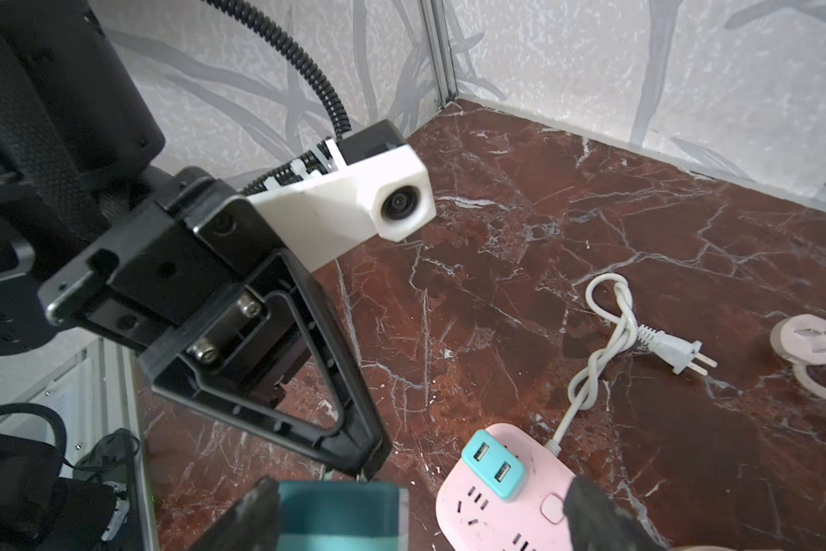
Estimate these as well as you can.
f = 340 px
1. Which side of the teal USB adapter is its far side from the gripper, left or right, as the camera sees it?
right
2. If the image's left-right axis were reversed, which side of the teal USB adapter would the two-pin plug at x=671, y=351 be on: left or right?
left
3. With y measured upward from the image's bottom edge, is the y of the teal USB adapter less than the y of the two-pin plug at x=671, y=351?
yes
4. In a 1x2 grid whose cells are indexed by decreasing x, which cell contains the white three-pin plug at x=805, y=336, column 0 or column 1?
column 0
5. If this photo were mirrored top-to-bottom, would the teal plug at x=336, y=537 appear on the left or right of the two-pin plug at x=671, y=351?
left
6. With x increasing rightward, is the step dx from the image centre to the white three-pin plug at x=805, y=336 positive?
yes
